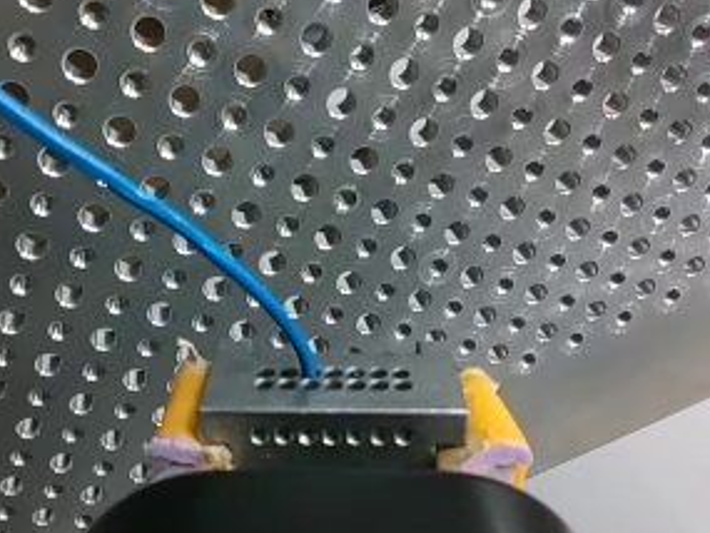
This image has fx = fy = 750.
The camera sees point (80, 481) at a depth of 27.2 centimeters.
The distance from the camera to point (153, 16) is 19.4 centimeters.
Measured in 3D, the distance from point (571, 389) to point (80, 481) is 19.5 centimeters.
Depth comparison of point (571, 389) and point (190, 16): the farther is point (571, 389).
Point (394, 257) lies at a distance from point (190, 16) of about 10.5 centimeters.
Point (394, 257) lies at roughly 25.8 centimeters from the camera.
